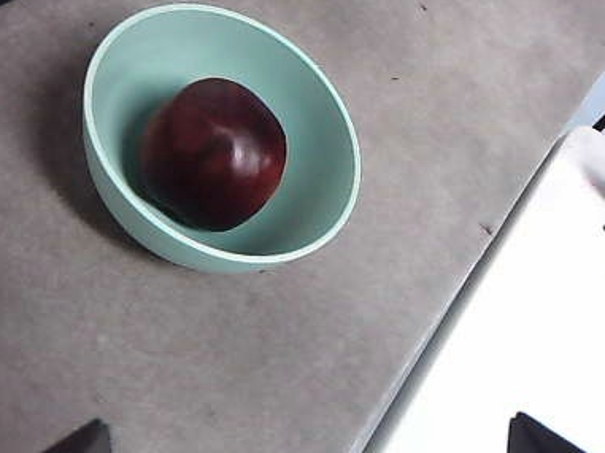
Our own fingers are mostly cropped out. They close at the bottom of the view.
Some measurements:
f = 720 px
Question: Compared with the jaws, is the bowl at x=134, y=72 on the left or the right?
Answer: left

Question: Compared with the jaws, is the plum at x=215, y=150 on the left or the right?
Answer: left

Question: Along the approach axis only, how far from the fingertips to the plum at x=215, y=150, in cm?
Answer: 17.9 centimetres

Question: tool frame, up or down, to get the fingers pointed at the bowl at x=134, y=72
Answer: up

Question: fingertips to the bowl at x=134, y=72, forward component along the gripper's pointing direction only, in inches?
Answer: 8.6 inches

